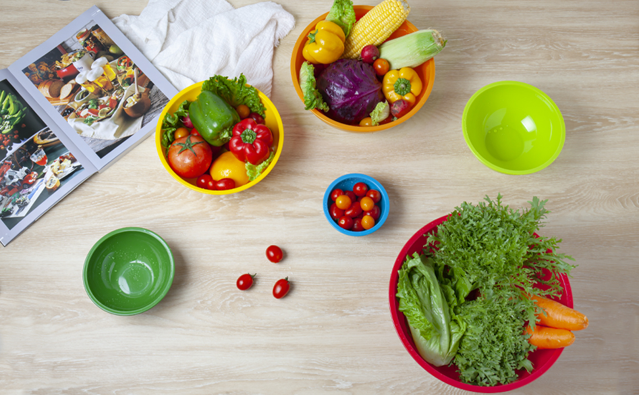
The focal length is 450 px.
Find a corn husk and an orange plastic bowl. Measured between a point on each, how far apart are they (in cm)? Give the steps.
Corn husk: at (412, 49), depth ≈ 67.2 cm
Orange plastic bowl: at (400, 31), depth ≈ 71.5 cm
Gap in the image plane ≈ 4.3 cm
Depth gap = 71.5 − 67.2 = 4.3 cm
Distance = √(gap in the image plane² + depth gap²) = √(4.3² + 4.3²) = 6.1 cm
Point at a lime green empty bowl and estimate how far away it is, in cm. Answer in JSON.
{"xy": [513, 127], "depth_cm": 72.9}
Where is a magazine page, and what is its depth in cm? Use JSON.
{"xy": [96, 86], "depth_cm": 75.0}
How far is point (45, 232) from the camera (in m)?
0.710
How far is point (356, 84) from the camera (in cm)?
66.0
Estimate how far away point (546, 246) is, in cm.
56.1
